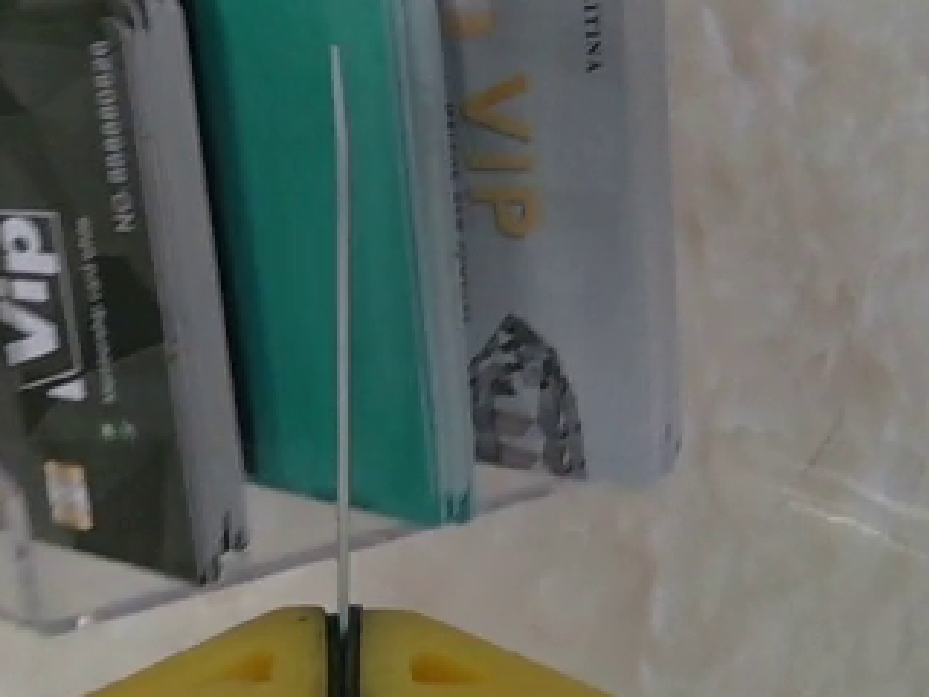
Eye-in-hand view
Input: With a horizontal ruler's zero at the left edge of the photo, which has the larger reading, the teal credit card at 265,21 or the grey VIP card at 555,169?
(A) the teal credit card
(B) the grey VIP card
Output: (B) the grey VIP card
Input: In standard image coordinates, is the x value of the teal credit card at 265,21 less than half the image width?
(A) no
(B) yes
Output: (B) yes
